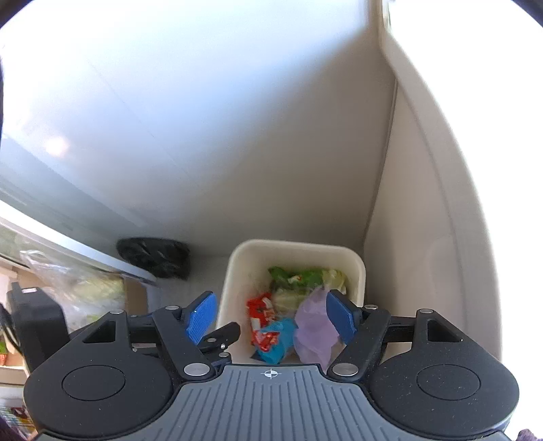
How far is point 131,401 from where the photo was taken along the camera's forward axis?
41 millimetres

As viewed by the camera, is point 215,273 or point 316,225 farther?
point 215,273

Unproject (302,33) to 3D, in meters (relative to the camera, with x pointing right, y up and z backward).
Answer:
(0.027, 0.187, -0.179)

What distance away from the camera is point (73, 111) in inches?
9.39

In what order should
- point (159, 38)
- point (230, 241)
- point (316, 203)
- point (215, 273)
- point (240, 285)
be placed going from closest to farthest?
point (159, 38) < point (240, 285) < point (316, 203) < point (230, 241) < point (215, 273)

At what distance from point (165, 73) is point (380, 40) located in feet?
0.74

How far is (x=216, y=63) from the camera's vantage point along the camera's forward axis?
21.1cm

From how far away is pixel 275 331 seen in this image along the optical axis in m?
0.41

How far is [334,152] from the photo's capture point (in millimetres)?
345

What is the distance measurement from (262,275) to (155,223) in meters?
0.36

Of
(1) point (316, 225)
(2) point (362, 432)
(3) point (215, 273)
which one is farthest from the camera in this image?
(3) point (215, 273)

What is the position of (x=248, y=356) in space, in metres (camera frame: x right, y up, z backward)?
(-0.044, -0.214, -0.409)

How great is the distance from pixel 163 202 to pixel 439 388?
1.847ft

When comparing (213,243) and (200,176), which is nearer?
(200,176)

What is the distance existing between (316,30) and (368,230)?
1.637ft

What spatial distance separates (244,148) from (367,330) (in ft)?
1.06

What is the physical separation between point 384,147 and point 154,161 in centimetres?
35.9

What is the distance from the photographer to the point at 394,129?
0.909 feet

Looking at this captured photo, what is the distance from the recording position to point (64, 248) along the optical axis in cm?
55.4

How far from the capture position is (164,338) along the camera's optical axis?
0.228 ft

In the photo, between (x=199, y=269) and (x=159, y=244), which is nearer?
(x=159, y=244)

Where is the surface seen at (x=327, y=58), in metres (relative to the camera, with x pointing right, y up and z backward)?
(0.055, 0.176, -0.204)

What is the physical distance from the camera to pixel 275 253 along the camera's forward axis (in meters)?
0.41
